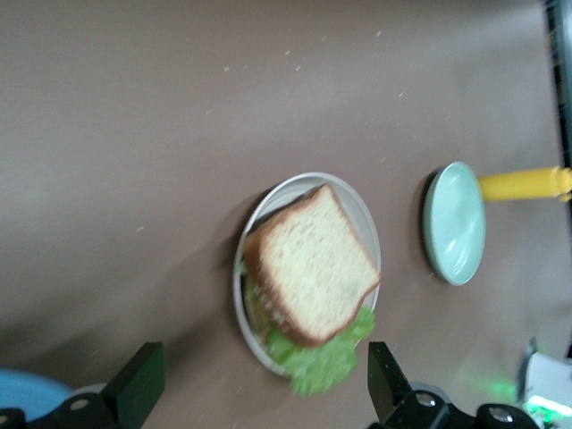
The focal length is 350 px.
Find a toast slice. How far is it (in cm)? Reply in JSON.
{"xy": [313, 270], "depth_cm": 29.9}
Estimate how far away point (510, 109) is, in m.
0.863
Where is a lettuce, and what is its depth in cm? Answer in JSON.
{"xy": [316, 370], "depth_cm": 31.2}
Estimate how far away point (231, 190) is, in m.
0.315
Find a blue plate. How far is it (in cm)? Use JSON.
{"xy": [453, 209], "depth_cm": 60.0}
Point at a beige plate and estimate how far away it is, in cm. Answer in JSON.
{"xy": [297, 185], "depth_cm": 35.3}
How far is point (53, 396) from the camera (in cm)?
19.9
